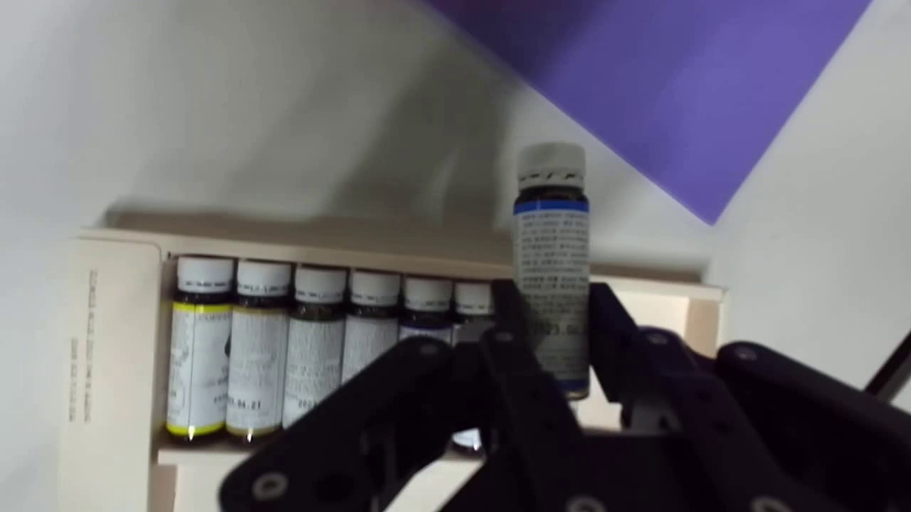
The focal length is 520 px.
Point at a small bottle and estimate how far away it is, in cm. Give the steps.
Position in the image: (551, 242)
Edge pixels: (514, 272), (589, 272)
Size in pixels = 589 - 514 = 75 px
Physical size ≈ 2.3 cm
Depth = focal length · physical size / size in pixels = 520 · 2.3 / 75 = 15.9 cm
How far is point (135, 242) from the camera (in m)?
0.21
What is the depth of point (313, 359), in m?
0.22
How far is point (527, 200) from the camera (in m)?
0.16
